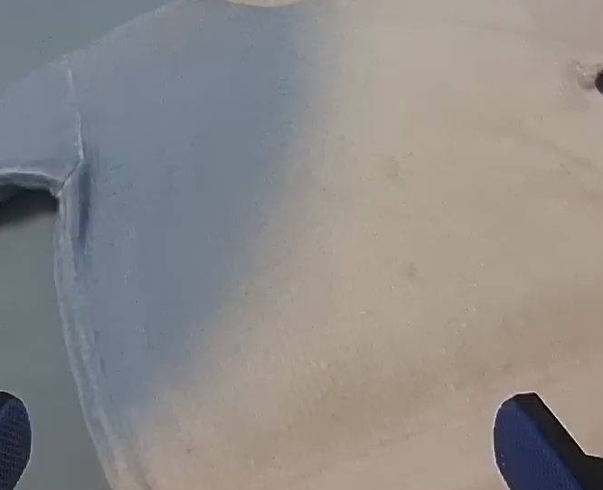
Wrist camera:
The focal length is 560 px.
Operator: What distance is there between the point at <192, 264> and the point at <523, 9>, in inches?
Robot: Around 19.8 inches, point to point.
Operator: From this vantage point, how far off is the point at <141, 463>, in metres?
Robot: Roughly 0.363 metres.
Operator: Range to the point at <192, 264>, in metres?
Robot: Somewhere near 0.444 metres.
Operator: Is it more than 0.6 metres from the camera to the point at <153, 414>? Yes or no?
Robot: No.
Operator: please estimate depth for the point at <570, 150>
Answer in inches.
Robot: About 19.4 inches from the camera.
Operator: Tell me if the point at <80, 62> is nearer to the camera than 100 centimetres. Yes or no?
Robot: Yes.
